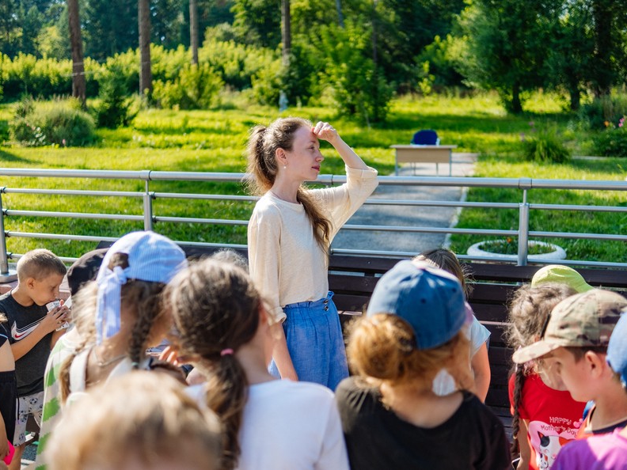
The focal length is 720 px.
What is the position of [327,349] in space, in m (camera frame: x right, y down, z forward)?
(0.06, 0.54, 3.38)

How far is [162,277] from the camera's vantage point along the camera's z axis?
7.39 feet

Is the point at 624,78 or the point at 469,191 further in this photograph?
the point at 624,78

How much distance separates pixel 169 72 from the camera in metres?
45.0

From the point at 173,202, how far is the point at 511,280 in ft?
27.1

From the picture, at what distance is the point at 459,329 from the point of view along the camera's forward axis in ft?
6.71

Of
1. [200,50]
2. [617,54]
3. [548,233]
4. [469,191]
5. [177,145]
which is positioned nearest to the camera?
[548,233]

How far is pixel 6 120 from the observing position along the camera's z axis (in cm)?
2834

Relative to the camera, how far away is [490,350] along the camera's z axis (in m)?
4.55

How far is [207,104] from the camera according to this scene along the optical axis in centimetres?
3617

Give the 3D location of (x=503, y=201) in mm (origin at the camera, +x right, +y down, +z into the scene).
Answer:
(2940, -520, 11118)

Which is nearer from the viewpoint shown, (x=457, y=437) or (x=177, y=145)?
(x=457, y=437)

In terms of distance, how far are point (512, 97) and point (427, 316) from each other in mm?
32147

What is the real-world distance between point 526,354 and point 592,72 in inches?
1230

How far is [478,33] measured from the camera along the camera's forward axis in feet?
108

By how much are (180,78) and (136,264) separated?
34906 mm

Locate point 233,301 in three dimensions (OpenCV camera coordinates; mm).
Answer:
(-216, 180, 1964)

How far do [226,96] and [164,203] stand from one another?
3194 cm

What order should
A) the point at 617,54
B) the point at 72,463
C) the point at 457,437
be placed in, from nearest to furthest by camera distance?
the point at 72,463 → the point at 457,437 → the point at 617,54

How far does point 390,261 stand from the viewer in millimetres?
5347

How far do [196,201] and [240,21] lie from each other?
45352 mm

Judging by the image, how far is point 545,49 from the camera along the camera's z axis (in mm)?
31376

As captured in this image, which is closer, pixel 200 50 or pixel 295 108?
pixel 295 108
